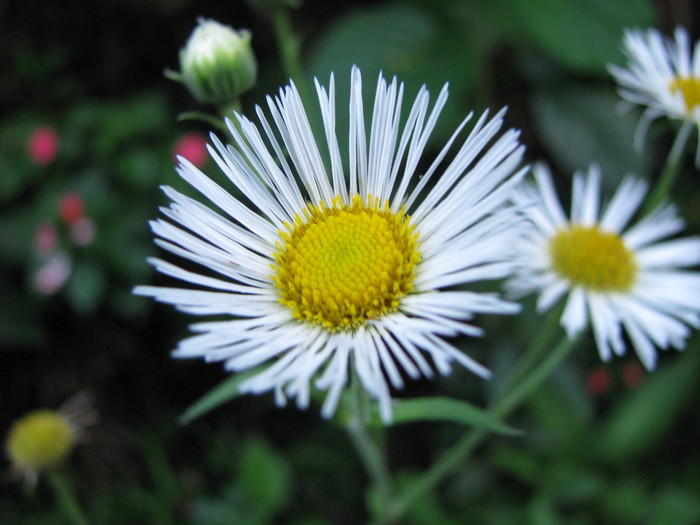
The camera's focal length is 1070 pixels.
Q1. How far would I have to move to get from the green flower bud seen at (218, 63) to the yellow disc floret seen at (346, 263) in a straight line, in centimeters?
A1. 1.4 cm

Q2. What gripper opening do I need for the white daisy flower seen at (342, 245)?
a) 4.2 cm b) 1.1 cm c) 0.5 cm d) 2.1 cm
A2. d

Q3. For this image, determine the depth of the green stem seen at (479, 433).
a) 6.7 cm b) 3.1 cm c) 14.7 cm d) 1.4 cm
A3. a

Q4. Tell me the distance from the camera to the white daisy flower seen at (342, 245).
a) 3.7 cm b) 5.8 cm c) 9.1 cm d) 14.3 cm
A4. b

